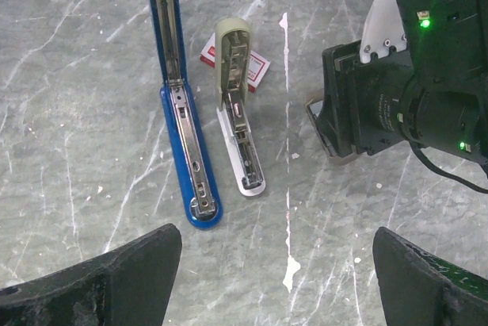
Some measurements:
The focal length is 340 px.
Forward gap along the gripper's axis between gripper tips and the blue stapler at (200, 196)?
12.5 centimeters
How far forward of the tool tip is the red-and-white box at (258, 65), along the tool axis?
26.6 centimeters
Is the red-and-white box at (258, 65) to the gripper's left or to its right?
left
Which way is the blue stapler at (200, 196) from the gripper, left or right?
left
